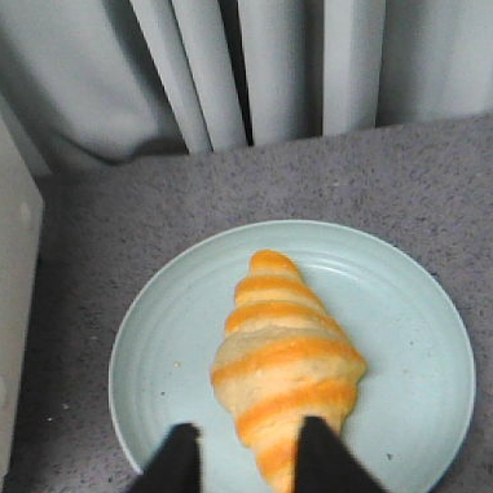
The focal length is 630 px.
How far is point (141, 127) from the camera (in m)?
0.517
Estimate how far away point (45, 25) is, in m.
0.441
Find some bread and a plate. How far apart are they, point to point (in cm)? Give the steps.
Bread: at (287, 366), depth: about 32.4 cm
Plate: at (405, 431), depth: about 34.0 cm
Difference across the image: about 7.3 cm
Depth difference = 34.0 - 32.4 = 1.6 cm
Distance = sqrt(difference across the image^2 + depth difference^2) = sqrt(7.3^2 + 1.6^2) = 7.5 cm
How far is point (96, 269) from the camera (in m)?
0.435
